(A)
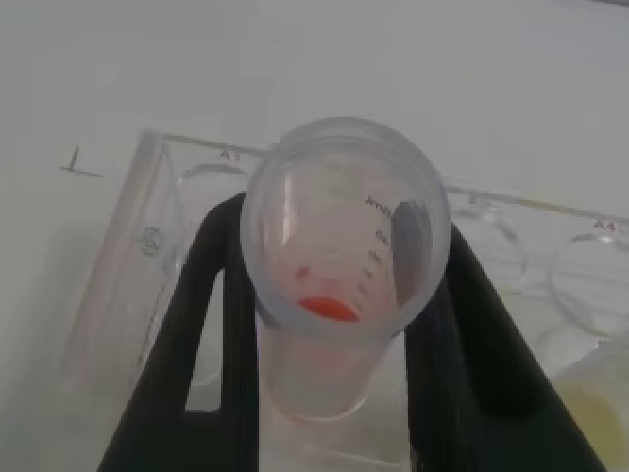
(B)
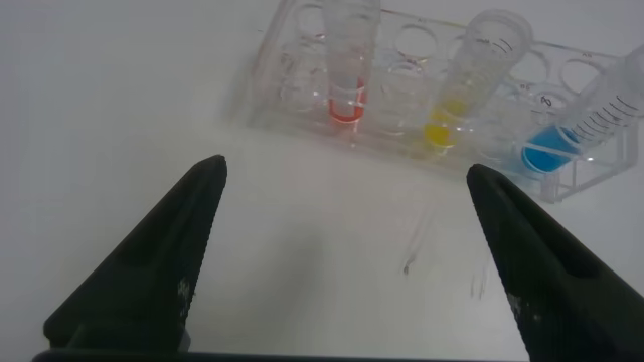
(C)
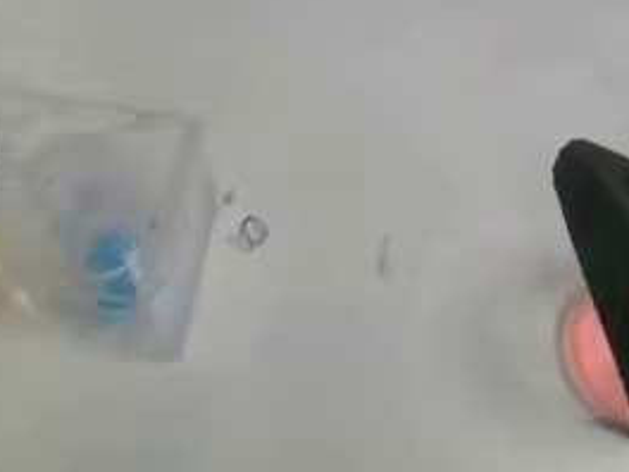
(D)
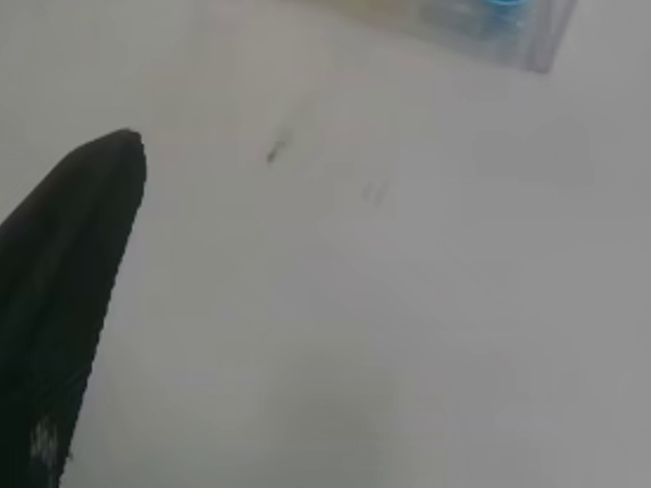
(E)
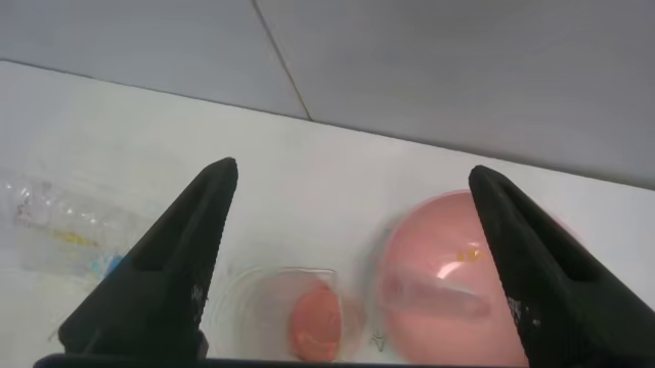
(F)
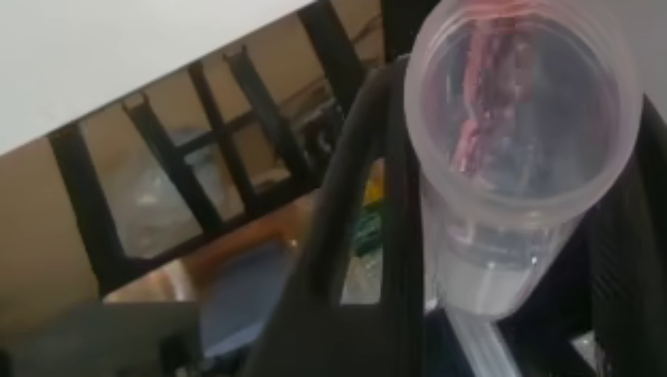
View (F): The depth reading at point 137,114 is 93.7 cm.
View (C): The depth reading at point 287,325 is 35.2 cm.
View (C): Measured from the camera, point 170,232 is 36.1 cm away.
